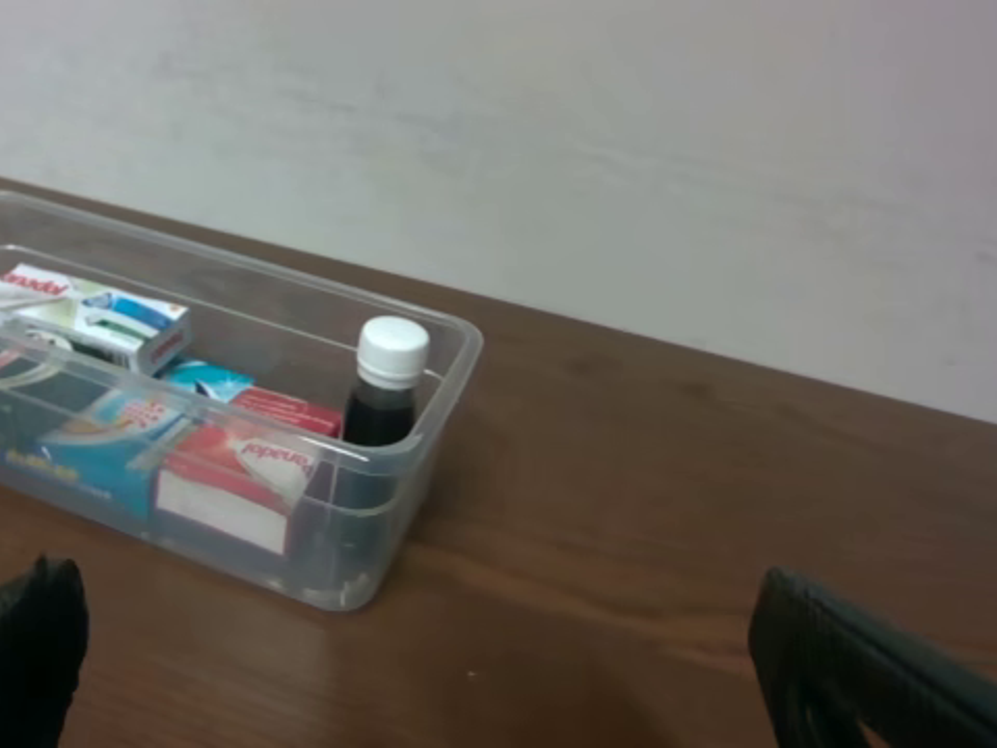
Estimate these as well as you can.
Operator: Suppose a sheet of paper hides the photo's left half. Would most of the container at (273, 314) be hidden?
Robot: yes
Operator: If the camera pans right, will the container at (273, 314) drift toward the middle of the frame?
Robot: no
